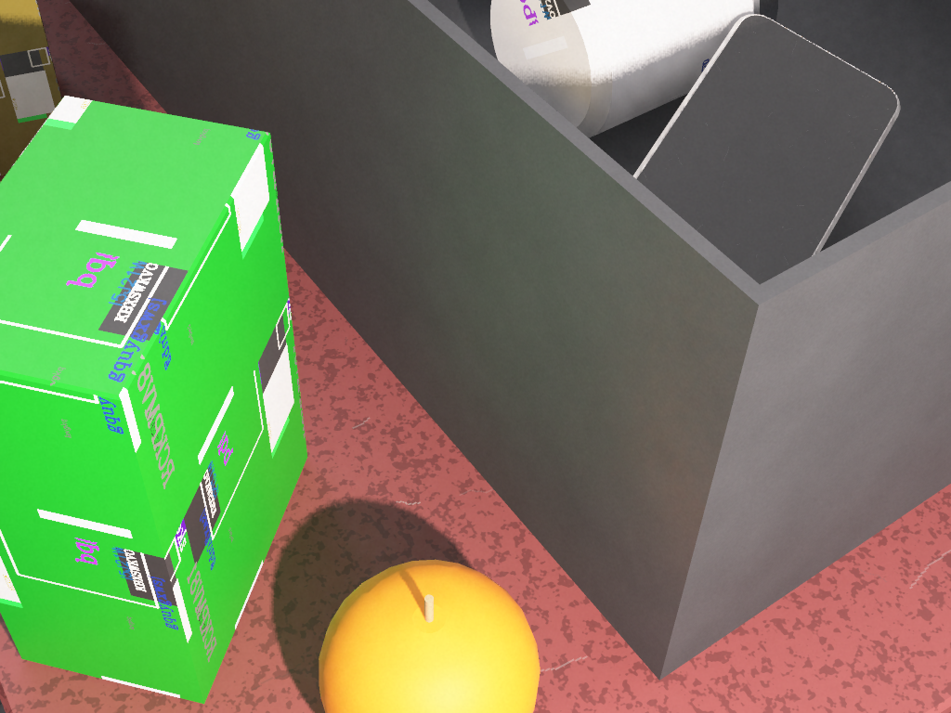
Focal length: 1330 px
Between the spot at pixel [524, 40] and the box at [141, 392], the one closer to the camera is the box at [141, 392].
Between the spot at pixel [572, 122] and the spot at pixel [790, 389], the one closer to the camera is the spot at pixel [790, 389].
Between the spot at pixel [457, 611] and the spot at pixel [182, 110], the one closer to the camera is the spot at pixel [457, 611].
